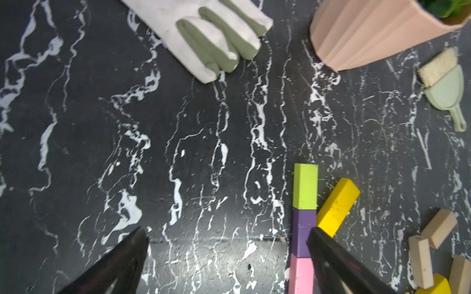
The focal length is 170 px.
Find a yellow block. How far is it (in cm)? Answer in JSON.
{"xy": [334, 210], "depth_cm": 24.6}
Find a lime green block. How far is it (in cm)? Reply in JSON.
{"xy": [305, 190], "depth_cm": 23.5}
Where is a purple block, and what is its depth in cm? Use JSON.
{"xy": [303, 215], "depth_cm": 23.2}
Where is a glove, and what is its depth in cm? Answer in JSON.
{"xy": [192, 25], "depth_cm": 21.5}
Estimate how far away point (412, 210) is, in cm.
30.3
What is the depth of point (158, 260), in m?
0.20
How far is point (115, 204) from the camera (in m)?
0.19
